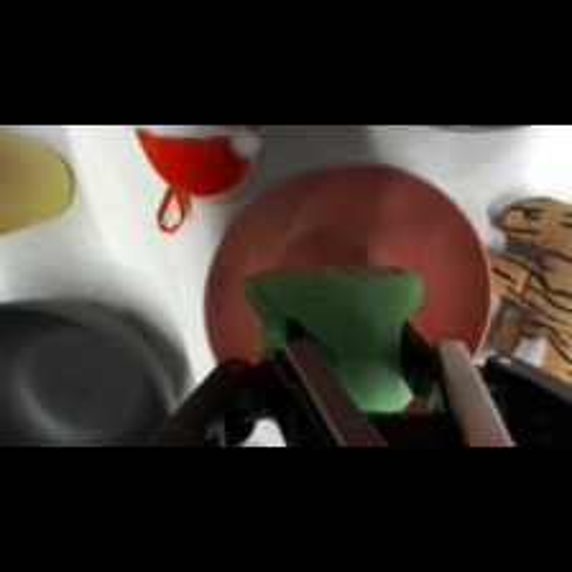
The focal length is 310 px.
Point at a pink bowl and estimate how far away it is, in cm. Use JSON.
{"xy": [346, 215], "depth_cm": 22.0}
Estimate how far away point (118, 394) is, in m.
0.259
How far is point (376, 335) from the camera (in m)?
0.126
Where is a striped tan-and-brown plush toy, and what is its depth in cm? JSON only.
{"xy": [540, 284], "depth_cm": 20.5}
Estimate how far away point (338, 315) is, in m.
0.123
